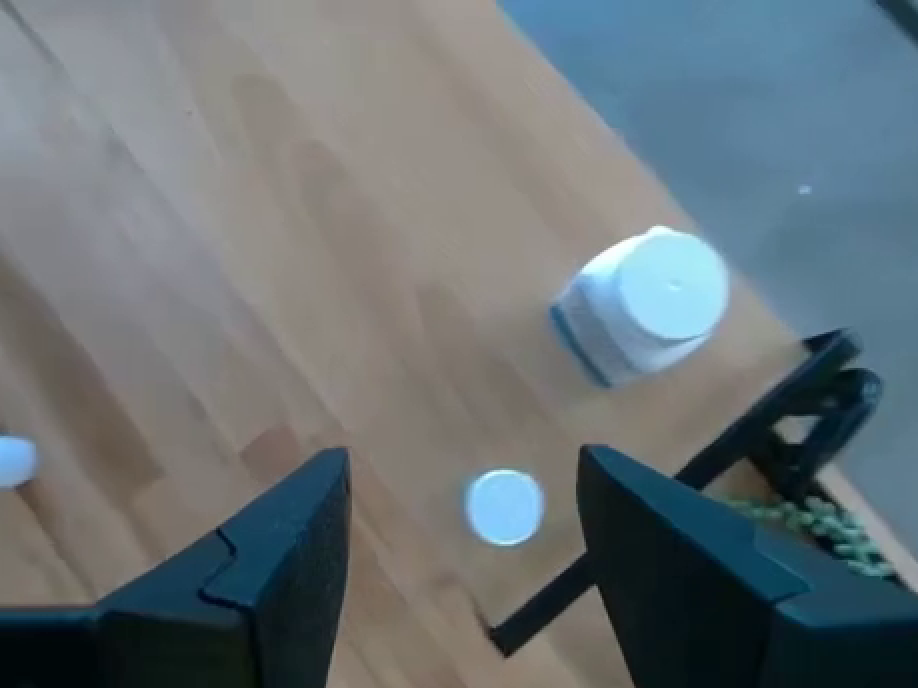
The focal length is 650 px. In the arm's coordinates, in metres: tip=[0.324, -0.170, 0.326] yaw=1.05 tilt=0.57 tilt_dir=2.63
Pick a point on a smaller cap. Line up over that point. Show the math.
Smaller cap: pixel (505, 507)
Going straight down, the gripper lands at: (438, 487)
Error right in the image ≈ 0.022 m
Error up in the image ≈ -0.008 m
Image right, in the arm's axes = (cos(yaw), sin(yaw)) = (cos(1.05), sin(1.05)) = (0.498, 0.867)
Image up, in the arm's axes = (-sin(yaw), cos(yaw)) = (-0.867, 0.498)
Move = error right × image right + error up × image up = 0.022 × (0.498, 0.867) + (-0.008) × (-0.867, 0.498) = (0.018, 0.015) m
Target = tip + move = (0.324, -0.170) + (0.018, 0.015) = (0.342, -0.155) m
Length of the move = √(0.018² + 0.015²) = 0.023 m
Lined up already (within 0.02 m)? 0.023 ≥ 0.02, so no
